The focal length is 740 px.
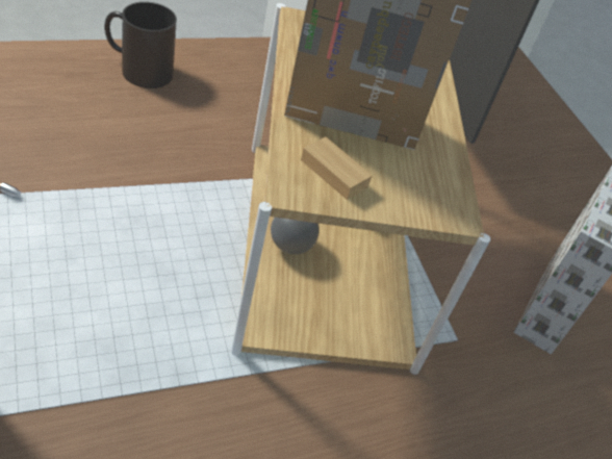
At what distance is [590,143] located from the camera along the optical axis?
1.37 meters

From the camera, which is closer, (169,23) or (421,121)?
(421,121)

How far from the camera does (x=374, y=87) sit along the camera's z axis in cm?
78.3

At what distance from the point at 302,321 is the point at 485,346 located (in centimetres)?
25.7

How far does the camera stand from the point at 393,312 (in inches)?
38.69

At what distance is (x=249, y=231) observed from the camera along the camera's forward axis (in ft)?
3.40

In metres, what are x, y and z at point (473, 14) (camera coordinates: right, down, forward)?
(0.248, -0.321, 1.083)

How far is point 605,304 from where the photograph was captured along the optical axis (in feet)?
3.56

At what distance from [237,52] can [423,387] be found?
0.72m

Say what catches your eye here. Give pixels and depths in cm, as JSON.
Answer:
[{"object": "ball", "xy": [294, 235], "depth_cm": 97.4}, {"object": "mug", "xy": [145, 46], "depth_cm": 117.1}, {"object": "box", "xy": [585, 258], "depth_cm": 88.2}]

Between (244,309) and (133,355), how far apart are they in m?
0.15

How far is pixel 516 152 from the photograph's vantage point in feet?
4.28

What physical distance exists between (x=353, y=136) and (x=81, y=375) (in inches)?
16.19

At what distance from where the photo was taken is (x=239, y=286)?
98.3 cm

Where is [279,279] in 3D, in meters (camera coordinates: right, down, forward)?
(-0.035, 0.067, 0.987)

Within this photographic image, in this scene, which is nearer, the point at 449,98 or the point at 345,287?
the point at 449,98

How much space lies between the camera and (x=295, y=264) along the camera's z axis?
100.9 cm
